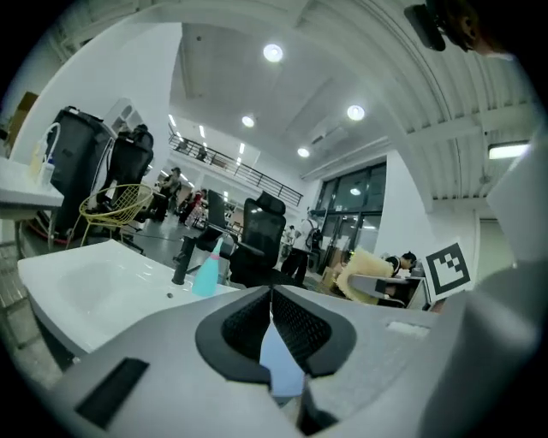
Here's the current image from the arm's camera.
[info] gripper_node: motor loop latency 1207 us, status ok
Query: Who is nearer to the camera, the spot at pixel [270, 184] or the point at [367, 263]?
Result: the point at [367, 263]
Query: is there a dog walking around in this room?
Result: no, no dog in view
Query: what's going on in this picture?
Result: a fisheye view from a gripper with dark textured fingers, facing a white sink with a teal bottle on it, in a big white room with office chairs and people in the background.
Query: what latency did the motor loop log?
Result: 1207 us
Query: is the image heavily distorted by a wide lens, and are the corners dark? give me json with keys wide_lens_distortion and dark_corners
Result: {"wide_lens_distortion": true, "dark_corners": true}
